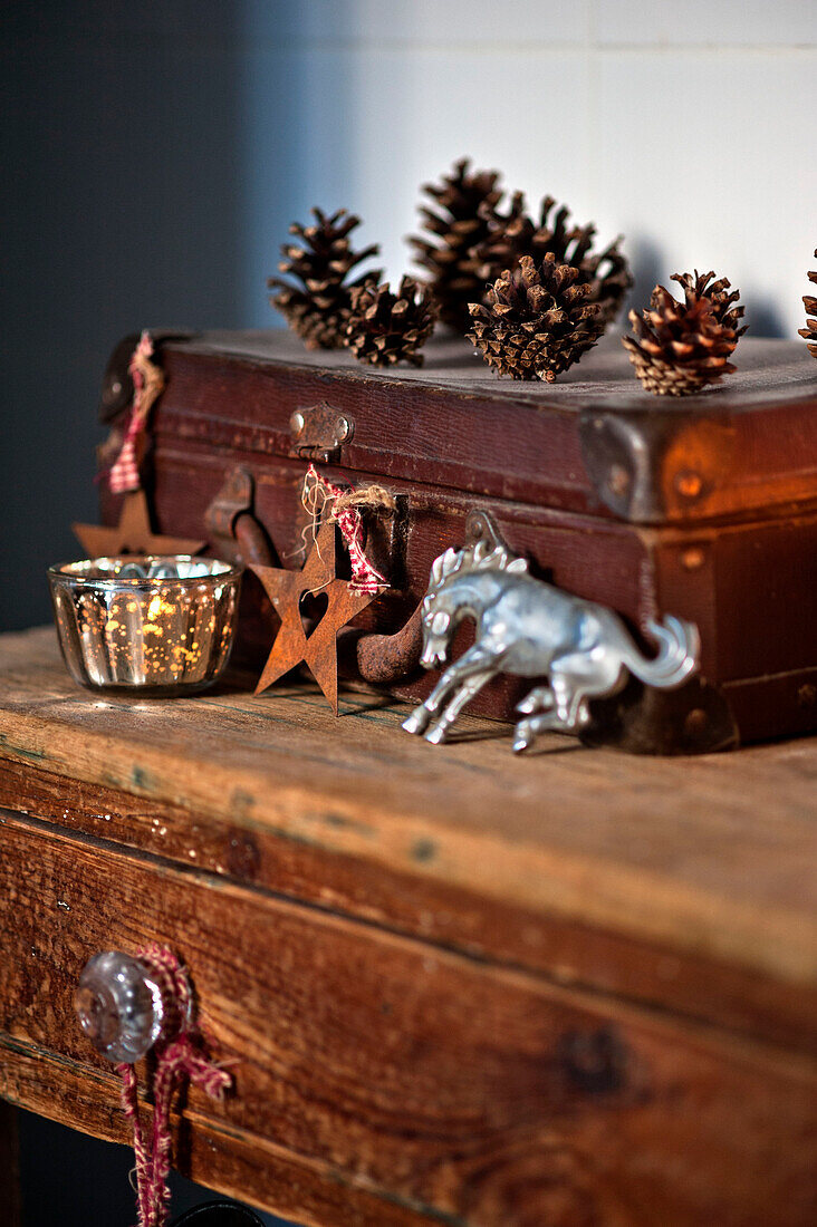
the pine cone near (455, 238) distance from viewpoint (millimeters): 1021
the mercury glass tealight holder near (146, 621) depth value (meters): 0.86
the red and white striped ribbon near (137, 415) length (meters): 0.07
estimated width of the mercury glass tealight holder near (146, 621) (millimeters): 71
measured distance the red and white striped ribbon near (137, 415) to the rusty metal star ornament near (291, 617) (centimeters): 15
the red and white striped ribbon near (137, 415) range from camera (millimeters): 975
